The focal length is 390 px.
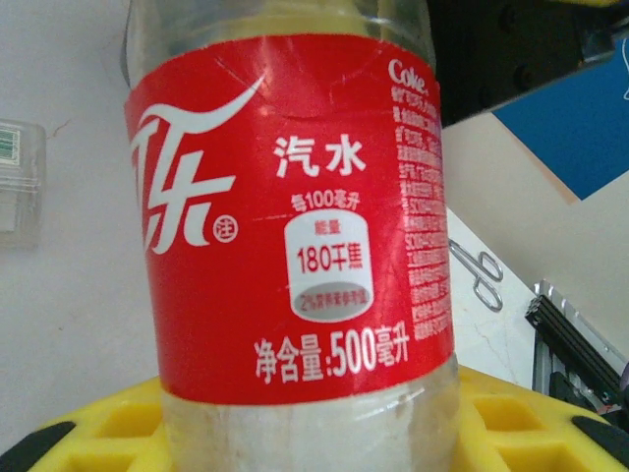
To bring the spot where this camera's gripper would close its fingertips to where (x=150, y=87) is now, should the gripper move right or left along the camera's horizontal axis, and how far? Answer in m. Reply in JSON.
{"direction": "left", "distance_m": 0.025}

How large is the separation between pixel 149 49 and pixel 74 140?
11.33 inches

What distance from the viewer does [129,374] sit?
0.717 ft

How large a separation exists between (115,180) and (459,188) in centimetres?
53.4

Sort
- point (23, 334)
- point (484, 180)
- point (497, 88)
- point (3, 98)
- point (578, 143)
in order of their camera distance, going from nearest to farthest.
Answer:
1. point (497, 88)
2. point (23, 334)
3. point (3, 98)
4. point (578, 143)
5. point (484, 180)

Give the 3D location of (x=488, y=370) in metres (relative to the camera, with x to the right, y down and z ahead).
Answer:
(0.185, 0.143, 0.408)

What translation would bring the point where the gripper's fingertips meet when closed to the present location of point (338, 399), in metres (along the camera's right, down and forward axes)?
(0.001, -0.014, -0.045)

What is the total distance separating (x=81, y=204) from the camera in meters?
0.263

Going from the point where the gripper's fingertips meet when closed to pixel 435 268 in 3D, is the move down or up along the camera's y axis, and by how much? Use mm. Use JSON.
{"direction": "up", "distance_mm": 30}

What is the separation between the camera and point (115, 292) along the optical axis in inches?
9.51

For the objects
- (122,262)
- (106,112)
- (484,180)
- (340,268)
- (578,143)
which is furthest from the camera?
(484,180)

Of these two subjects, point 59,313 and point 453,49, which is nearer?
point 453,49

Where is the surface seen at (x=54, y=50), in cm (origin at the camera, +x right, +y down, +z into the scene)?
(-22.8, -16.1, 33.4)

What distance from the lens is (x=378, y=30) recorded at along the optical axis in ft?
0.175

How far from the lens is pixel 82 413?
0.067 m

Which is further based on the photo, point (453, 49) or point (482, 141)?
point (482, 141)

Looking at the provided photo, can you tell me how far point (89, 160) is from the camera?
288 mm

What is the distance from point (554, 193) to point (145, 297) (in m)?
0.592

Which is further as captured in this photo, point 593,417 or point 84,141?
point 84,141

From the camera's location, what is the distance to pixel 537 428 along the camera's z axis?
6.3 cm

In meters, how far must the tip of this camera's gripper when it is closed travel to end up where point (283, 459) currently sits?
0.047

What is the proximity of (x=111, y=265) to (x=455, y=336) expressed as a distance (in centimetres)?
33.7

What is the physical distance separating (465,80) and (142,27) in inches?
3.65

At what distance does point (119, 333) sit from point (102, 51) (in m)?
0.287

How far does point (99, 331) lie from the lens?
22.3cm

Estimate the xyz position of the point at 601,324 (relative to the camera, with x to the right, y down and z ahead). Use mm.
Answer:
(475, 148, 633)

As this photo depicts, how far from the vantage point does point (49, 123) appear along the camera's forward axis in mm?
287
